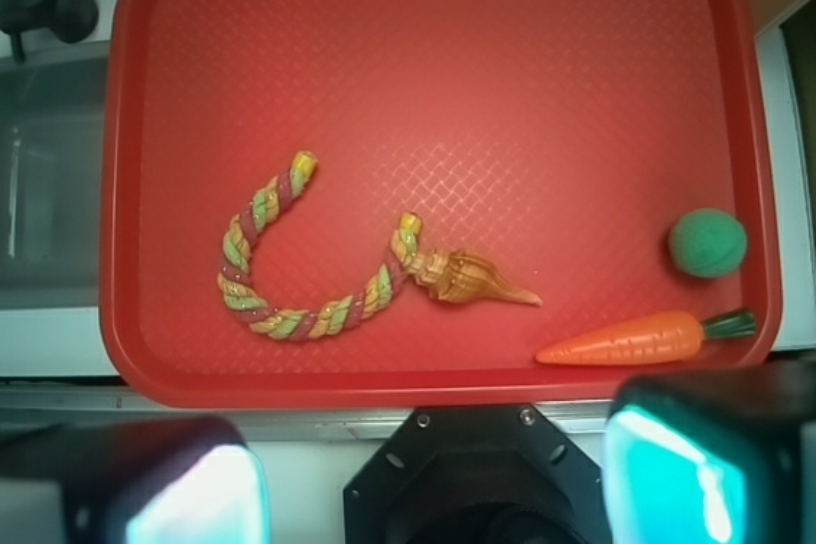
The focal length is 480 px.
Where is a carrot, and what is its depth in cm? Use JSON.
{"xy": [634, 341], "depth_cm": 27.7}
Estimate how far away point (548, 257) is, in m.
0.304
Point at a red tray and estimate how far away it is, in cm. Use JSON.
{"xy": [433, 69], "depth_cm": 31.7}
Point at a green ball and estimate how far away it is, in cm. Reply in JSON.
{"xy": [706, 244], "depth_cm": 28.1}
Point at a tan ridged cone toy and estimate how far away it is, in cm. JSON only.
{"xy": [468, 282], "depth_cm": 28.6}
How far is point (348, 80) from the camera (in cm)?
31.6
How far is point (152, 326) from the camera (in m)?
0.300
